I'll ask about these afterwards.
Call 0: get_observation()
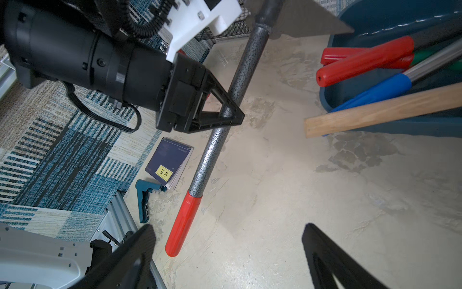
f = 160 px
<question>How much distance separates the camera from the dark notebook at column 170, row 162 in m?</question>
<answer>approximately 0.531 metres</answer>
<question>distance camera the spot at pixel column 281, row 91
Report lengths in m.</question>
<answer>approximately 0.416 metres</answer>
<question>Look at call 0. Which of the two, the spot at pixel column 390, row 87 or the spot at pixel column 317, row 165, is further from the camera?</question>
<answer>the spot at pixel column 317, row 165</answer>
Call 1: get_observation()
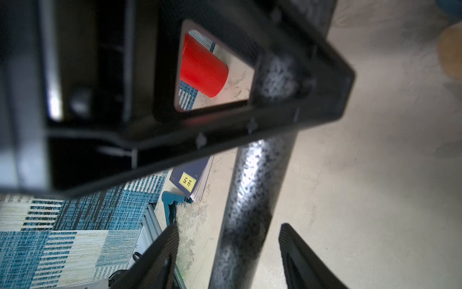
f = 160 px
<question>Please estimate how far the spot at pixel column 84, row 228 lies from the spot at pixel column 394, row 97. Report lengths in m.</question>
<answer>approximately 0.816 metres</answer>
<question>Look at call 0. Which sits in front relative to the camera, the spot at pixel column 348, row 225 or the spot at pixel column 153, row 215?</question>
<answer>the spot at pixel column 348, row 225</answer>
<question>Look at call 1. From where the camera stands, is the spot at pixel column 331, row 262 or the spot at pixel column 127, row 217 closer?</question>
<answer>the spot at pixel column 331, row 262</answer>
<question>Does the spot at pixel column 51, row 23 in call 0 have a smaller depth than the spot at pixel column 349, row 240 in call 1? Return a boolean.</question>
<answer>true</answer>
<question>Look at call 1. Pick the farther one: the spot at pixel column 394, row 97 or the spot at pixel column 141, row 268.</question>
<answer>the spot at pixel column 394, row 97</answer>
